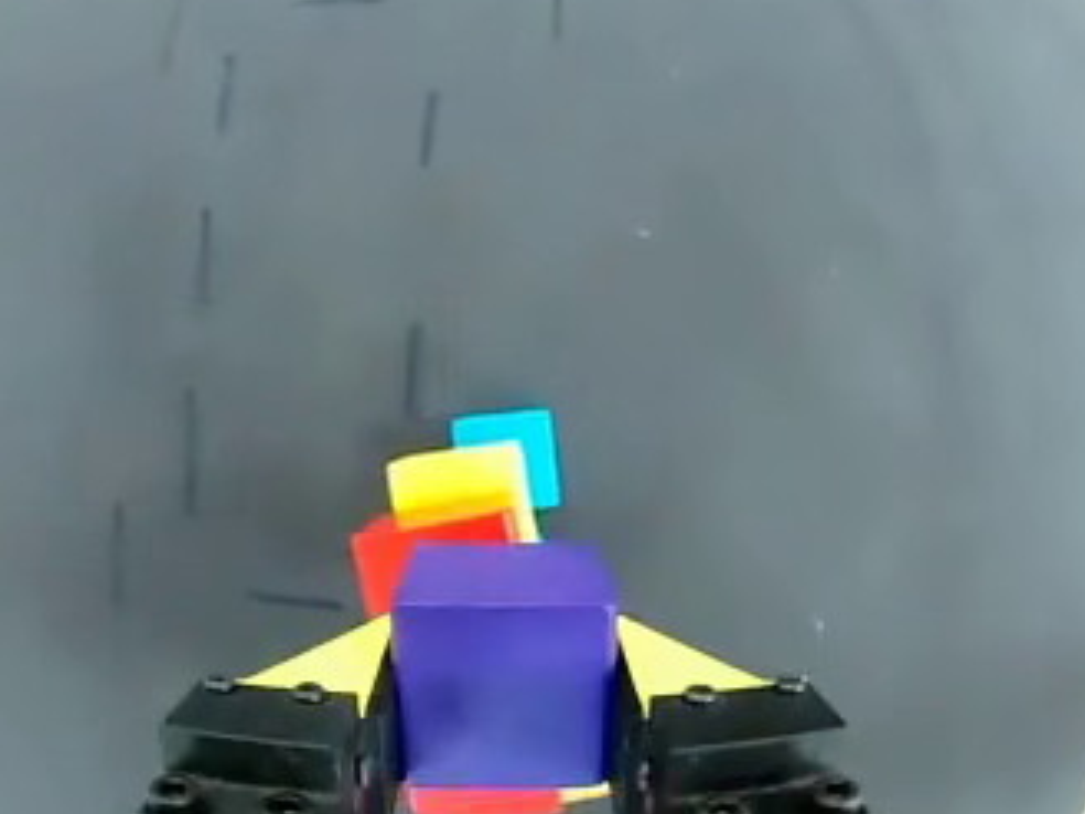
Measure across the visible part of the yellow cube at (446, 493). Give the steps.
True size ≈ 3.1 cm
Endpoints: (391, 493), (530, 493)
Size in the image = 530 − 391 = 139 px
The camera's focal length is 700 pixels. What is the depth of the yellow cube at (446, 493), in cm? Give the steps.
Depth = focal length × true size / size in the image = 700 × 3.1 / 139 = 15.6 cm
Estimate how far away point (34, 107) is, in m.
0.251
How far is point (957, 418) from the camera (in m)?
0.238
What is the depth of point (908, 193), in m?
0.243
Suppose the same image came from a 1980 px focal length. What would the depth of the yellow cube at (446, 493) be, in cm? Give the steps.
Depth = focal length × true size / size in the image = 1980 × 3.1 / 139 = 44.2 cm
